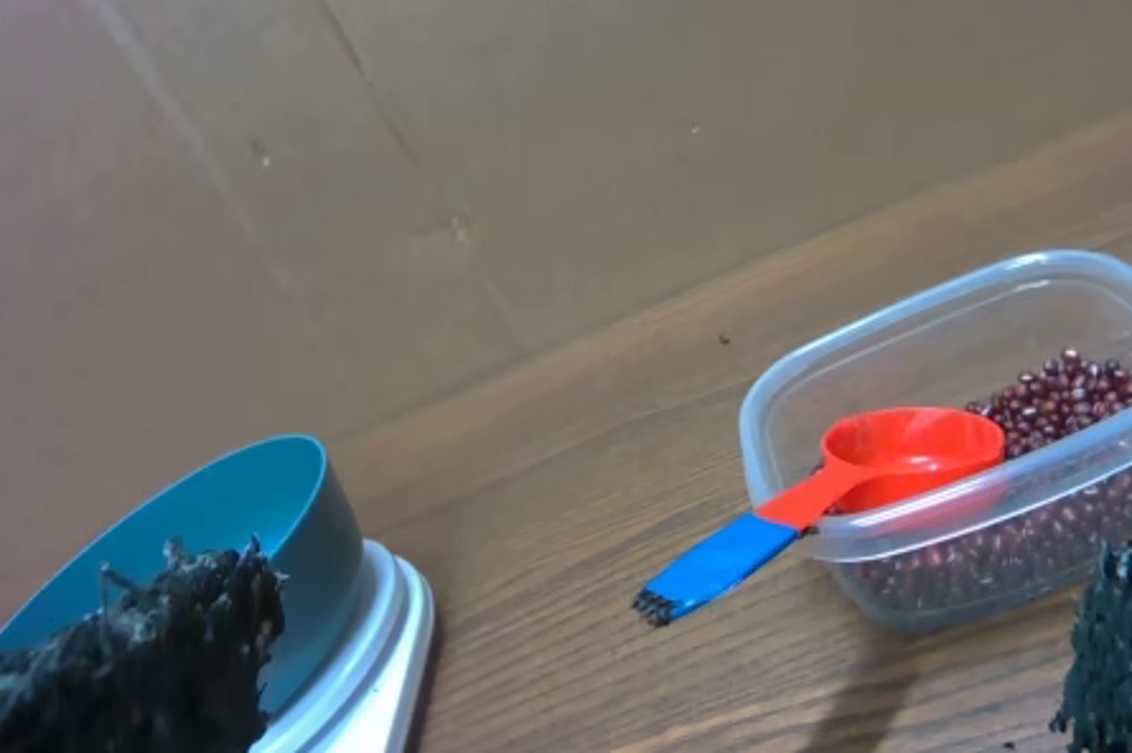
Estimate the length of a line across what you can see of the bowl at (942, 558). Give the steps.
Actual size ~ 12.2 cm
Edges: (931, 289), (1055, 590)
Size in pixels = sqrt((1055 - 931)**2 + (590 - 289)**2) = 326 px
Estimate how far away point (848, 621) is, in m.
0.31
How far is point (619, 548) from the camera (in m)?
0.40
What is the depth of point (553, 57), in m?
0.57
